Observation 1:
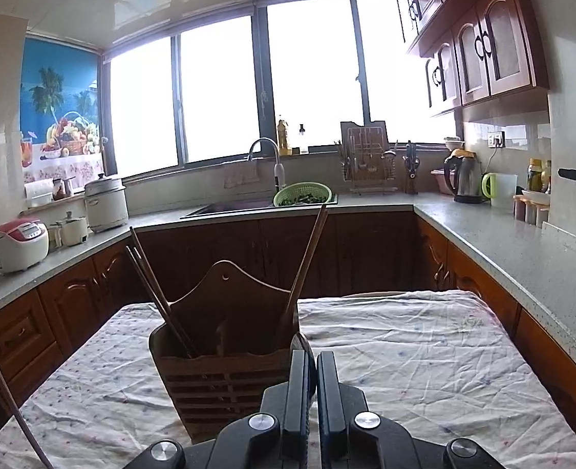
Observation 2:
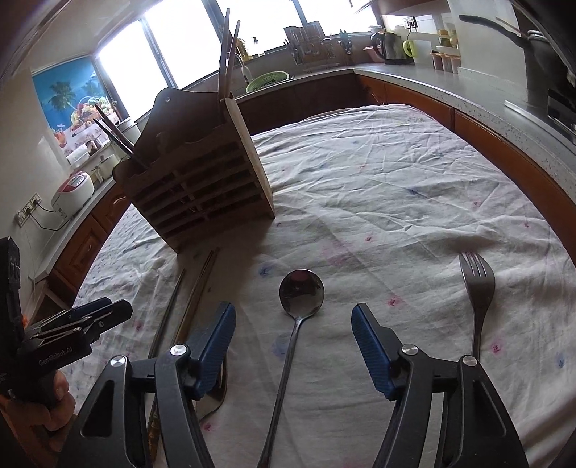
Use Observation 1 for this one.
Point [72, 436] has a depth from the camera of 0.3 m.
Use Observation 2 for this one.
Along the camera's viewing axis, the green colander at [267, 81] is 1.3 m out.
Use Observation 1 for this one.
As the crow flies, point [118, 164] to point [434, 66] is 2.4 m.
